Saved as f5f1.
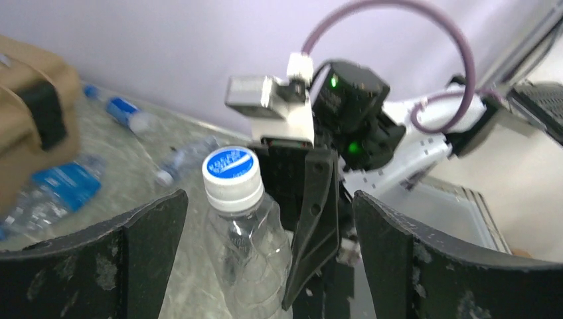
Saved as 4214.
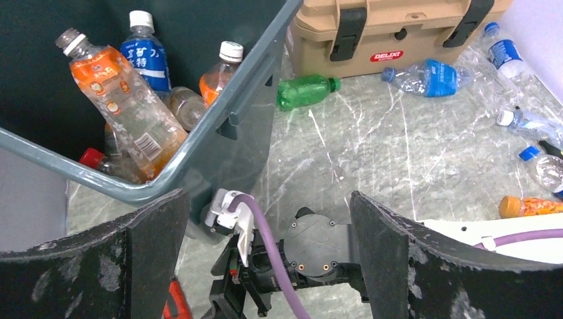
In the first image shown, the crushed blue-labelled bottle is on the left.
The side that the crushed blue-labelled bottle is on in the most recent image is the right.
